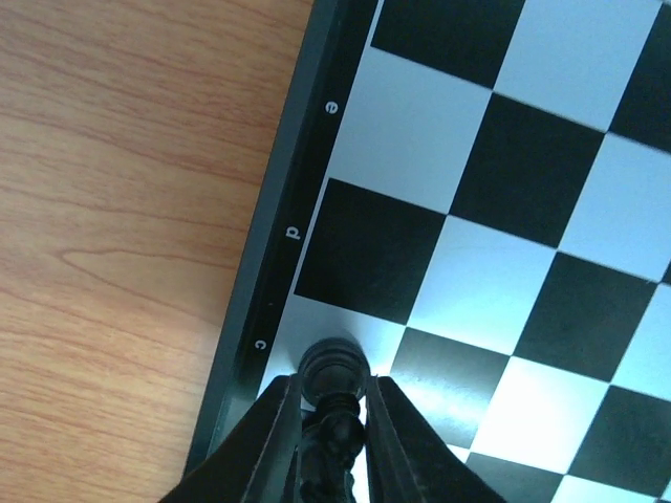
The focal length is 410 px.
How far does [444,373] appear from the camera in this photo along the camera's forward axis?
11.4 cm

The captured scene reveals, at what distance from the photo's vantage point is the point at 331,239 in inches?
4.12

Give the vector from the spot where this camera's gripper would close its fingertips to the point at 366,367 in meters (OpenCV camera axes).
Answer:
(0.008, -0.004, 0.013)

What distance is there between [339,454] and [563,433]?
73 millimetres

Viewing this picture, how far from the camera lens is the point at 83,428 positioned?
0.130m

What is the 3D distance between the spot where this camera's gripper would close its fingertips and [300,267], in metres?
0.034

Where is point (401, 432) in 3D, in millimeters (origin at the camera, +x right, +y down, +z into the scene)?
(11, 29, 65)

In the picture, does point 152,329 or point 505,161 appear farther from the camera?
point 152,329

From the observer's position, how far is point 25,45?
0.351 ft

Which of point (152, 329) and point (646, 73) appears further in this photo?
point (152, 329)

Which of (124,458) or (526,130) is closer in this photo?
(526,130)

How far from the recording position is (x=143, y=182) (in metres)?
0.116

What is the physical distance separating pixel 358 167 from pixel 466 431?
0.267 ft

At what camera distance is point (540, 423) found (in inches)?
4.67

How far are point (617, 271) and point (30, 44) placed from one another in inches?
6.59

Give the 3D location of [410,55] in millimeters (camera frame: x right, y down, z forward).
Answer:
(19, -47, 96)

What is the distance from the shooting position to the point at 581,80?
9.9cm

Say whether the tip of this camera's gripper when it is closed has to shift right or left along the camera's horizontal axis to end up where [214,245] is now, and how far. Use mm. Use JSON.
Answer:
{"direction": "left", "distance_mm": 35}

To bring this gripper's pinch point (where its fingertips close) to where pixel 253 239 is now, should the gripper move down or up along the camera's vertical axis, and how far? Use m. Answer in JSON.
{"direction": "up", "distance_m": 0.038}

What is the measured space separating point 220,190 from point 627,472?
14.8 centimetres

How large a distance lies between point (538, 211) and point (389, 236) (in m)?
0.039

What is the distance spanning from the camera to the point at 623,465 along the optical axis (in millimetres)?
123

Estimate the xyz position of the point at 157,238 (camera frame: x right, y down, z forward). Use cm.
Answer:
(-5.1, -0.4, 11.9)

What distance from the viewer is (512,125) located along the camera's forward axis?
0.330 feet
